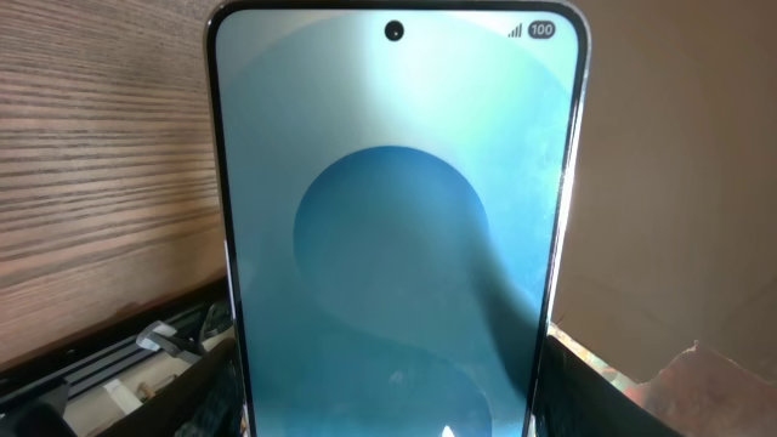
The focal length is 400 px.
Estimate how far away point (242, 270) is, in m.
0.082
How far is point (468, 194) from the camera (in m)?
0.079
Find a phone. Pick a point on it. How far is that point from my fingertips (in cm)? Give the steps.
Where the fingertips would meet: at (385, 358), depth ≈ 9.5 cm
Phone: at (397, 105), depth ≈ 7.4 cm
Forward = object depth - fingertip depth = 7.4 - 9.5 = -2.1 cm
Right of the fingertips ≈ 0.3 cm
Down from the fingertips ≈ -5.5 cm
Straight-line distance = √(forward² + right² + down²) = √((-2.1)² + 0.3² + (-5.5)²) = 5.9 cm
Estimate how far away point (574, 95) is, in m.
0.073
